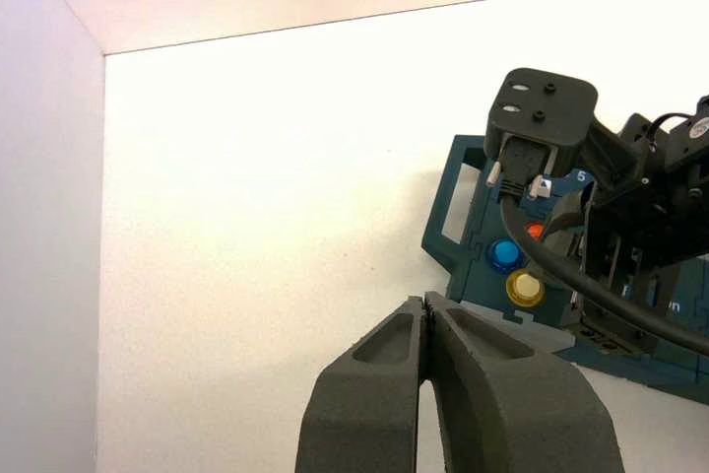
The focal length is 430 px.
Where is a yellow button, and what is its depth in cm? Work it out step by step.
Position in the image: (526, 288)
Endpoints: (507, 277), (540, 301)
Span in the image = √((540 - 507)² + (301 - 277)²) = 41 px
Physical span ≈ 3.4 cm
Depth = focal length · physical span / span in the image = 430 · 3.4 / 41 = 35.7 cm
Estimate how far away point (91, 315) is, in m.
0.433
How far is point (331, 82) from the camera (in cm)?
54.7
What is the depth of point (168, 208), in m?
0.485
